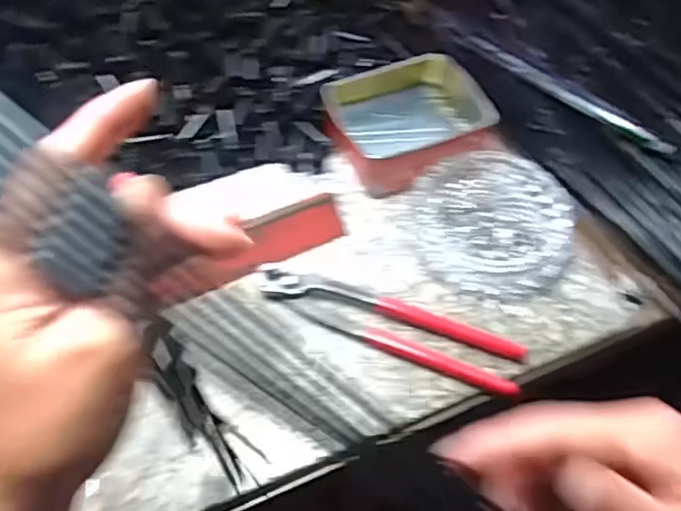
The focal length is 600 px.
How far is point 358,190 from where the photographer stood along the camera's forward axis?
1.718ft

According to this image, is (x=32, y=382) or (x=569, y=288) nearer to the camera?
(x=32, y=382)

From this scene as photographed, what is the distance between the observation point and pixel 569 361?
442 millimetres

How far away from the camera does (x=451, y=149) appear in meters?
0.507

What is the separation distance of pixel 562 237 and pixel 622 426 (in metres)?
0.265

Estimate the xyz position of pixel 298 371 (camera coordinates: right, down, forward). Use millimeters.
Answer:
(-31, 85, 441)

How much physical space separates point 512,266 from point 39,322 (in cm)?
34.9

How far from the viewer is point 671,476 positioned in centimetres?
20.3

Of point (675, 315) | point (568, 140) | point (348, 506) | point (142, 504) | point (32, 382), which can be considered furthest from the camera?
point (348, 506)

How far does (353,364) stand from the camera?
440 millimetres

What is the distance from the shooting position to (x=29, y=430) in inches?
6.70

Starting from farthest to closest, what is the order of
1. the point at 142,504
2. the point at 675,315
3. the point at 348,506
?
the point at 348,506
the point at 675,315
the point at 142,504

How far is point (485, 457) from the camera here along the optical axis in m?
0.225

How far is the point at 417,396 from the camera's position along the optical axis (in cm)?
42.5

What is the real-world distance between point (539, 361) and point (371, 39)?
37.0 centimetres

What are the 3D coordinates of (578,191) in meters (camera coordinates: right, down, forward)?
(0.205, -0.055, 0.518)

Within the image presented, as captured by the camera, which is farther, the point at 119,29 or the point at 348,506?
the point at 348,506

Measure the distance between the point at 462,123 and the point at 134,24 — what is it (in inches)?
12.27

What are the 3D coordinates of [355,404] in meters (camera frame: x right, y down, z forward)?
(0.011, 0.107, 0.432)

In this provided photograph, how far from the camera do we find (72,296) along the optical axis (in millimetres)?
179

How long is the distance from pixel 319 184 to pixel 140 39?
0.208 meters

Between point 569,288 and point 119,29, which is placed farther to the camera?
point 119,29

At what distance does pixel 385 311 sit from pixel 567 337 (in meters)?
0.134
